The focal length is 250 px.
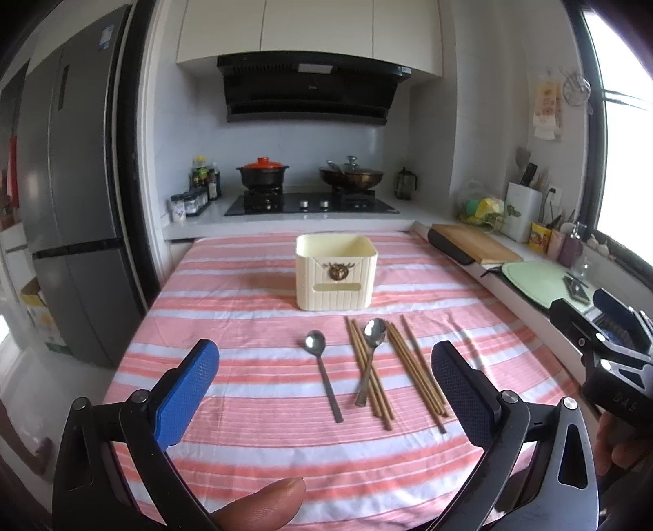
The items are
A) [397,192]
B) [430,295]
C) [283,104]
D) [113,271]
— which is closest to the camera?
[430,295]

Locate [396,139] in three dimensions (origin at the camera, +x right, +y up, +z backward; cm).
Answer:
(44.3, 80.7, -136.9)

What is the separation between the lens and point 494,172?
91.7 centimetres

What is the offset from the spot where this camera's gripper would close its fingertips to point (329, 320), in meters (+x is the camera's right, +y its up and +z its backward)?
(0.011, -0.065, -0.371)

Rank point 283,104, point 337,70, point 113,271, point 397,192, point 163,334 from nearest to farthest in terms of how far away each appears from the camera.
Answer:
point 163,334
point 113,271
point 337,70
point 283,104
point 397,192

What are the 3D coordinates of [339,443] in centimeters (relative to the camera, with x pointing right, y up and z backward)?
(2.0, -22.1, -26.7)

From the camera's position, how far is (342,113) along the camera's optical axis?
118.4 cm

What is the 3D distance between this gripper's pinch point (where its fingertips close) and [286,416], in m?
0.245

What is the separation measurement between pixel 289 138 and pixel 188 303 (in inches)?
44.47

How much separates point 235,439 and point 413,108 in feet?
5.491

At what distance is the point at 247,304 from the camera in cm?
53.3

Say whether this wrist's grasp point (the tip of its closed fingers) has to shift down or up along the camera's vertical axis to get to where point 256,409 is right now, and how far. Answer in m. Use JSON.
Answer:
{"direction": "down", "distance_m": 0.162}

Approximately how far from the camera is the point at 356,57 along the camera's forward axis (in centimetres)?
82.0

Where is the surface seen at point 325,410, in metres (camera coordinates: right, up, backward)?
(0.001, -0.197, -0.317)

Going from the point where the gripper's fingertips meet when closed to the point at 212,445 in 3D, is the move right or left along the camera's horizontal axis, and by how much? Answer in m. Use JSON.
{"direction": "left", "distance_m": 0.145}

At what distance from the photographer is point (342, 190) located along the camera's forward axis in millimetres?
1154

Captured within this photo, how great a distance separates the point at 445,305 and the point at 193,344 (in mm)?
555

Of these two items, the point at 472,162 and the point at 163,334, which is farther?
the point at 472,162

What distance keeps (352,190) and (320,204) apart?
7.33 inches

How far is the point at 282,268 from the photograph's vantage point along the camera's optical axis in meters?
0.685

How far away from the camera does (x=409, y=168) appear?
1.403 m

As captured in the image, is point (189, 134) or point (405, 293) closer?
point (405, 293)

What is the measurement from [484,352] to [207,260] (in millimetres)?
765

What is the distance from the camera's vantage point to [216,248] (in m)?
0.790

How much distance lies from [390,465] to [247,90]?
1.426 m

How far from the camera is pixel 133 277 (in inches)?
32.45
